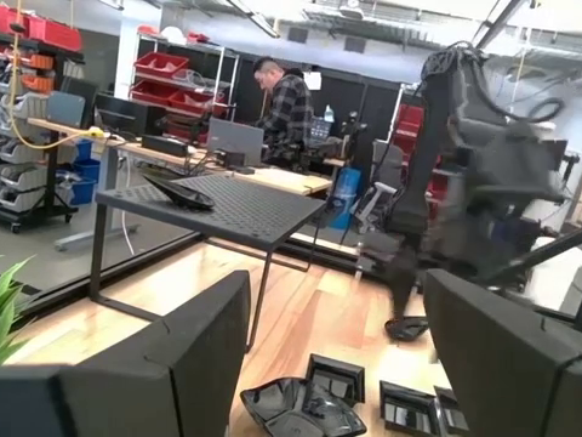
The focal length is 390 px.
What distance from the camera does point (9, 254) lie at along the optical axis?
7.741 feet

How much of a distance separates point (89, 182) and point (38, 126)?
1.634 feet

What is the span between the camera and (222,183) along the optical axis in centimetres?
66.5

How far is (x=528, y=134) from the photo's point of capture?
0.367 meters

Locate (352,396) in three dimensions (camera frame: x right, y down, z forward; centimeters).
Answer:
(6.2, 17.9, 39.0)

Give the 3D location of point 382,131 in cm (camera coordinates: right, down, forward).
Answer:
(96.5, -91.2, 410.9)

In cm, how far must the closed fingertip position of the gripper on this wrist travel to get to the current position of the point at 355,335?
45.3

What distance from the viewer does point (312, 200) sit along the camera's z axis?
693 millimetres

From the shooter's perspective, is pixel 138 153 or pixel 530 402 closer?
pixel 530 402

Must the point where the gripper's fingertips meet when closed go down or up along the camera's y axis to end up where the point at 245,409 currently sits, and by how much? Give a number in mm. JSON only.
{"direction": "down", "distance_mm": 154}

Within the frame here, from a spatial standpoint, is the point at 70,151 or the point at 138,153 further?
the point at 70,151

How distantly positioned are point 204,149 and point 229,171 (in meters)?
0.320

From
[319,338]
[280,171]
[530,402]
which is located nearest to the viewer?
[530,402]

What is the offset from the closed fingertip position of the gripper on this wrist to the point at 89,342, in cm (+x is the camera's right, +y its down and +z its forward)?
(-22.2, 10.8, 29.9)

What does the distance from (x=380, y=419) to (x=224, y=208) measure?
303mm

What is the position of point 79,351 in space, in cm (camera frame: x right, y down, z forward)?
(-21.0, 13.2, 39.3)

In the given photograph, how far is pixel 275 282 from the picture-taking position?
2.157 ft

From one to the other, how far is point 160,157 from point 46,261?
3.403ft

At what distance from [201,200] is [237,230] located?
88mm

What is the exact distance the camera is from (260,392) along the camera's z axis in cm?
35.7

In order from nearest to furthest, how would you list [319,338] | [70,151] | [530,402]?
1. [530,402]
2. [319,338]
3. [70,151]

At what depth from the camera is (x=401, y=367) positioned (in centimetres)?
47.9

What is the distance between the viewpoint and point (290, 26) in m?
4.307

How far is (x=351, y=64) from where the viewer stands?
430.6 cm

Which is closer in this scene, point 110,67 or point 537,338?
point 537,338

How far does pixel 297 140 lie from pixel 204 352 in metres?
2.626

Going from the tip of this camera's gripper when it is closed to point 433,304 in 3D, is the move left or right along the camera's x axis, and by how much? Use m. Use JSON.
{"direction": "right", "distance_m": 0.022}
